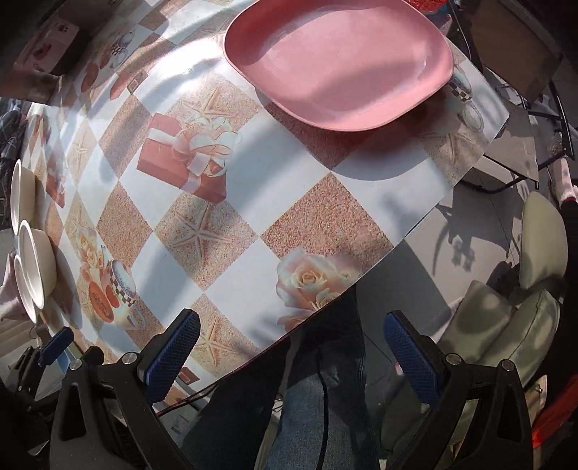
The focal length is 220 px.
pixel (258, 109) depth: 14.6 centimeters
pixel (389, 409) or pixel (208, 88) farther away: pixel (389, 409)
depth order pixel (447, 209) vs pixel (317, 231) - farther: pixel (447, 209)
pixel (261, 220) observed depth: 16.5 centimeters
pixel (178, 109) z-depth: 15.1 centimeters
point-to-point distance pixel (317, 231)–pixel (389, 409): 78.0 centimeters
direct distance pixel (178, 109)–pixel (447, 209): 80.8 centimeters
